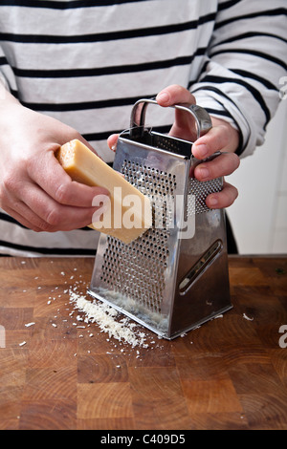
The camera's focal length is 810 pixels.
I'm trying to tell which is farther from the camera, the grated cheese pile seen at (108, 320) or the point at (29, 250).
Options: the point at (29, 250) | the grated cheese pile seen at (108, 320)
the point at (29, 250)
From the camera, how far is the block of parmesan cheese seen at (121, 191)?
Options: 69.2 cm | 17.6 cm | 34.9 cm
69.2 cm
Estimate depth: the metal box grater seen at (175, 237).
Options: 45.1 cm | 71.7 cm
71.7 cm
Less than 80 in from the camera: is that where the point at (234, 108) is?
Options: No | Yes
Yes
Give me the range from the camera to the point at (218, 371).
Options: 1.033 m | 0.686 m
0.686 m
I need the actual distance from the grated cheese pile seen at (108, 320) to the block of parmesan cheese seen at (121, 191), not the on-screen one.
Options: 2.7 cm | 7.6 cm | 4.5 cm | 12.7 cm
12.7 cm
